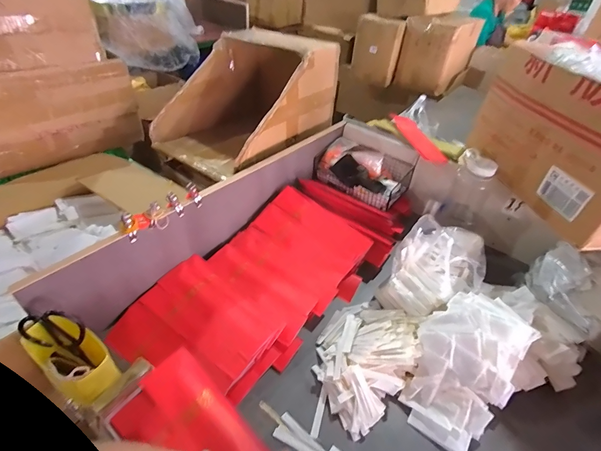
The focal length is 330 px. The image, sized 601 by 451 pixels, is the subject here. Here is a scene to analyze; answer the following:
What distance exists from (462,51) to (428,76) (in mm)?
239

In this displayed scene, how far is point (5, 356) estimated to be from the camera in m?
0.57

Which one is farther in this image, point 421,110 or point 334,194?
point 421,110

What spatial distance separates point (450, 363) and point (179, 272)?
58.0cm

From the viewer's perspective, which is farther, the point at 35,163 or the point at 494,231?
the point at 35,163

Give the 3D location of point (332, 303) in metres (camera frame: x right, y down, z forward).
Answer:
(0.075, 0.182, 0.776)

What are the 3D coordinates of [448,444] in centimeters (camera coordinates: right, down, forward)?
(25.1, 37.0, 56.0)

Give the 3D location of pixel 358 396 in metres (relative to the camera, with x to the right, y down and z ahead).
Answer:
(0.103, 0.304, 0.588)

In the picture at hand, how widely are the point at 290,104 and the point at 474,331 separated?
710mm

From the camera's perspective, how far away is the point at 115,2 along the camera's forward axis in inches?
81.79

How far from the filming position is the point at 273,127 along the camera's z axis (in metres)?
0.90

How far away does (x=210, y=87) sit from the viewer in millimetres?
1085

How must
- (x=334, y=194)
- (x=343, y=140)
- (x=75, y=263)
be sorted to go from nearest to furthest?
(x=75, y=263) < (x=334, y=194) < (x=343, y=140)

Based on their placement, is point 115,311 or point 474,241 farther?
point 474,241

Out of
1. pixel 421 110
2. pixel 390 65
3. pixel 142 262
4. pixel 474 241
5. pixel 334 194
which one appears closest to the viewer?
pixel 142 262

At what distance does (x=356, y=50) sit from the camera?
192.5 cm

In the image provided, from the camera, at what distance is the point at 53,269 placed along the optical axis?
0.55 m

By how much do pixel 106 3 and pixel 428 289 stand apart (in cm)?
253.5

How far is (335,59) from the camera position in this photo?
1.00m

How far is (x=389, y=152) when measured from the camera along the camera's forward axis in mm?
1030

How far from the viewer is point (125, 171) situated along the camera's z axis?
3.125 feet

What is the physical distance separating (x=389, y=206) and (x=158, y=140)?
2.422 ft

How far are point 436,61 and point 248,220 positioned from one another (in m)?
1.54
